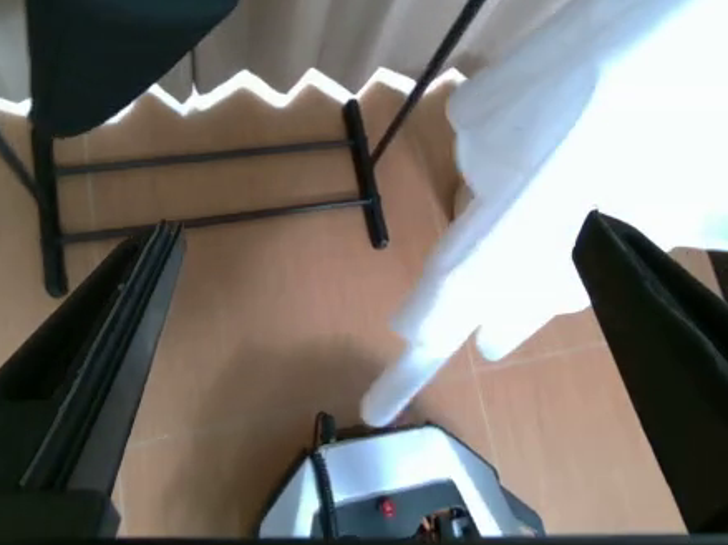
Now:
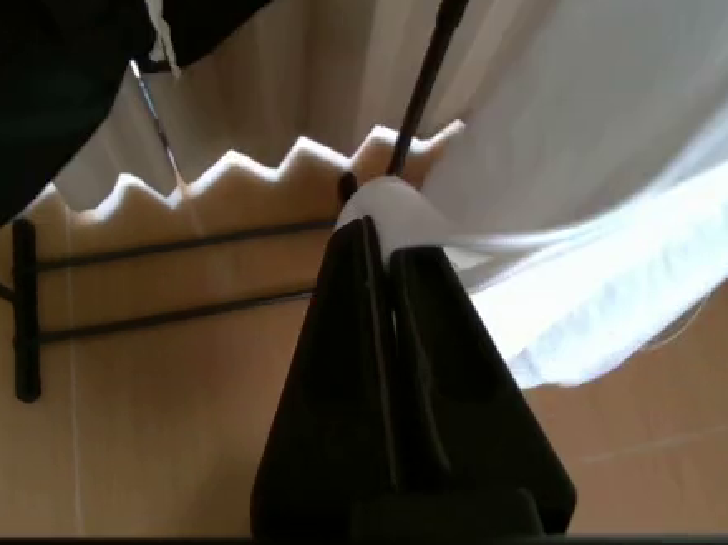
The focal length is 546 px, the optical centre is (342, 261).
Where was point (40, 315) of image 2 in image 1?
[62, 218]
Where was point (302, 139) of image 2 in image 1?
[312, 71]
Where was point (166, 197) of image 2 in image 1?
[181, 111]
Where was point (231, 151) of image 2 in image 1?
[244, 72]
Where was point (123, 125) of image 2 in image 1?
hidden
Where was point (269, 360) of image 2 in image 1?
[280, 266]
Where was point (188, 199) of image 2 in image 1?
[201, 115]
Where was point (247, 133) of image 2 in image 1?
[262, 57]
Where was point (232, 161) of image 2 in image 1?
[244, 81]
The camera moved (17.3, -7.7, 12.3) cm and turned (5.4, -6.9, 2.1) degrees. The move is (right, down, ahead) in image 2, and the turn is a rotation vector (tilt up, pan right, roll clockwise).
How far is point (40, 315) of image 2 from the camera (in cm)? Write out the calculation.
In image 1: (62, 218)
Lens distortion: small
Corrected for the turn = (62, 218) rotated by (-5.4, 6.9, -2.1) degrees = (141, 279)
Disparity in x = 141 - 40 = 101 px
Pixels from centre = 141 - 342 = -201 px
Depth = (focal length * move right - pixels from centre * move ahead) / disparity = (546 * 17.3 - (-201) * 12.3) / 101 = (9445.8 - (-2472.3)) / 101 = 11918.1 / 101 = 118.0 cm
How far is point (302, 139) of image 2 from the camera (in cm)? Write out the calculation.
In image 1: (312, 71)
Lens distortion: small
Corrected for the turn = (312, 71) rotated by (-5.4, 6.9, -2.1) degrees = (372, 127)
Disparity in x = 372 - 302 = 70 px
Pixels from centre = 372 - 342 = 30 px
Depth = (focal length * move right - pixels from centre * move ahead) / disparity = (546 * 17.3 - 30 * 12.3) / 70 = (9445.8 - 369) / 70 = 9076.8 / 70 = 129.7 cm
